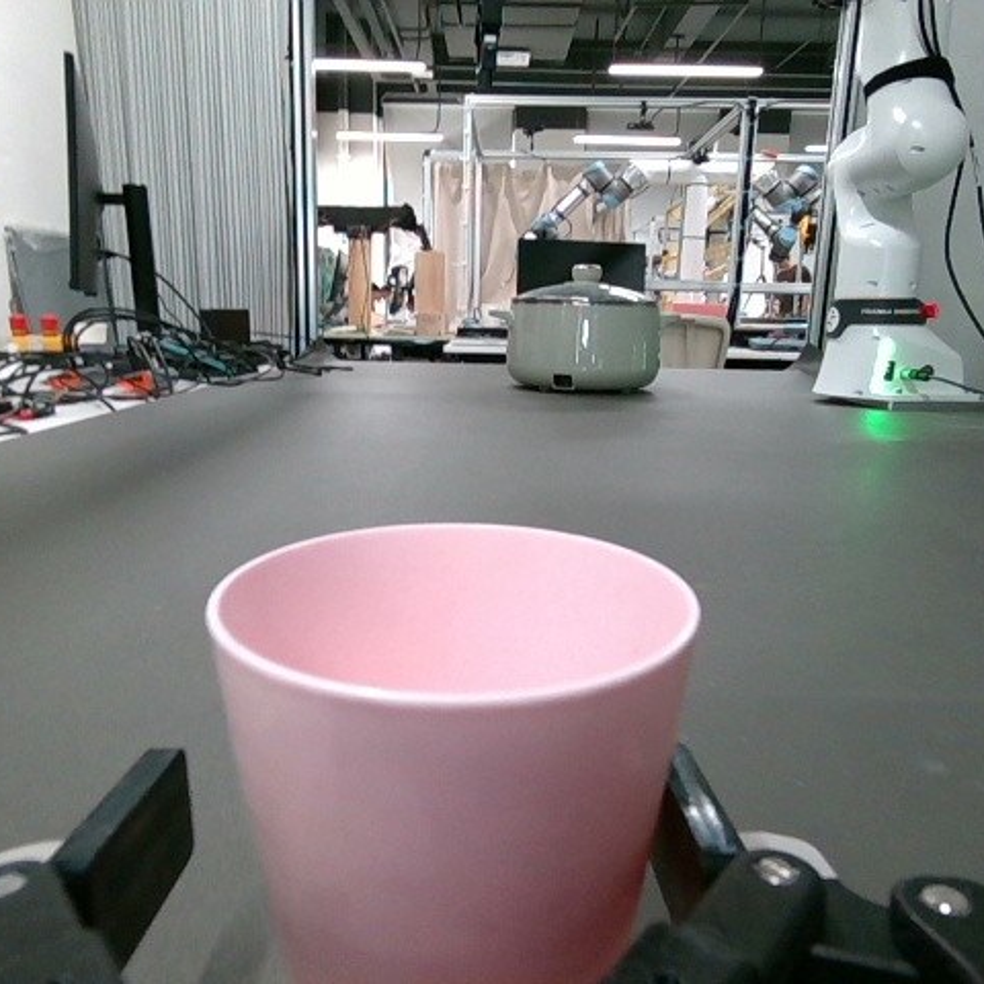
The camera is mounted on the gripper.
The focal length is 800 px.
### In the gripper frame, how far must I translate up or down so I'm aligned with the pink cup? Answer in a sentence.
Jog 4.5 cm up.

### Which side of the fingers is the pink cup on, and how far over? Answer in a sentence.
It comes to 0.8 cm to the right.

